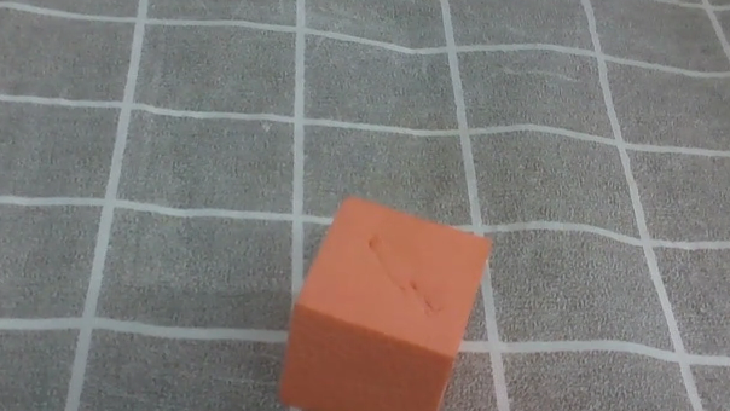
Q1. The orange cube at [386, 323] or the spot at [150, 13]: which one is farther away from the camera?
A1. the spot at [150, 13]

Q2. How much distance separates the camera from the spot at [389, 127]? Use centimeters.
A2. 31.8 cm

Q3. Is it the spot at [54, 299] or the spot at [656, 216] that's farther from the camera?
A3. the spot at [656, 216]

Q4. Please tell me whether the spot at [702, 363] or the spot at [248, 91] is farther from the camera.
A4. the spot at [248, 91]

